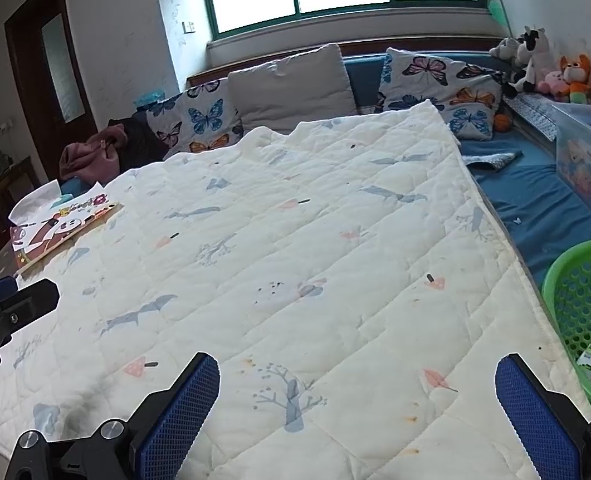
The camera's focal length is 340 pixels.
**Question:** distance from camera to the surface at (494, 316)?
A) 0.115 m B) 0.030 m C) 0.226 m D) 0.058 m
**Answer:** C) 0.226 m

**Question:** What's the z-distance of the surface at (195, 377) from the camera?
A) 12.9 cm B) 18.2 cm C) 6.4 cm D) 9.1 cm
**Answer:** D) 9.1 cm

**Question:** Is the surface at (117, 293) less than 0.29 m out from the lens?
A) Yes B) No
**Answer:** B) No

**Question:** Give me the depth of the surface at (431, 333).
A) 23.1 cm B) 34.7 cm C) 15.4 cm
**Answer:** A) 23.1 cm

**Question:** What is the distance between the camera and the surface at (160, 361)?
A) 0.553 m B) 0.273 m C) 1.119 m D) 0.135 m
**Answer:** B) 0.273 m

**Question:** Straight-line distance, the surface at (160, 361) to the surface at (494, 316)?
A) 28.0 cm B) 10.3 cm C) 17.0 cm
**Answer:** A) 28.0 cm

